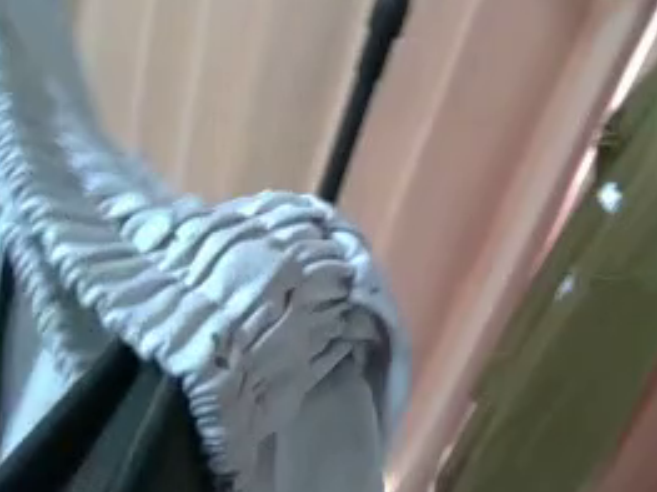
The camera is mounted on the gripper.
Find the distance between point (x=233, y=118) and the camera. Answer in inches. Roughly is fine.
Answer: That's 45 in.
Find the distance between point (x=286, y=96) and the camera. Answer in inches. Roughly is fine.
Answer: That's 42 in.
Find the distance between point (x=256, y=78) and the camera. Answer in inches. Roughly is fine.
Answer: That's 43 in.
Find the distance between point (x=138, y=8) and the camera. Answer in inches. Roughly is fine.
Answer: That's 49 in.
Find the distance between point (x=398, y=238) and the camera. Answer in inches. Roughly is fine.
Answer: That's 38 in.
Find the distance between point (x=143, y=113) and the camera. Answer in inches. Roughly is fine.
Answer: That's 51 in.
